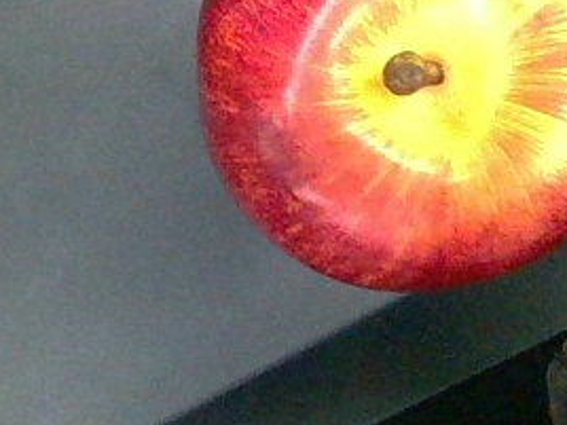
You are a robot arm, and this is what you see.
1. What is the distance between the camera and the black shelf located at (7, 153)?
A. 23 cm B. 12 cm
A.
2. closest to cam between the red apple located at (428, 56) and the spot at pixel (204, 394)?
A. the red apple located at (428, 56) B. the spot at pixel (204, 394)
A.
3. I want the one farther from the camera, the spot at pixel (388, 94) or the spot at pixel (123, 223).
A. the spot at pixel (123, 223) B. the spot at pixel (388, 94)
A.
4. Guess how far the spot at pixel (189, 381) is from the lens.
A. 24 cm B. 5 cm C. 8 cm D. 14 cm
A.
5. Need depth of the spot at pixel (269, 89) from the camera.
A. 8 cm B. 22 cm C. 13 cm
C.
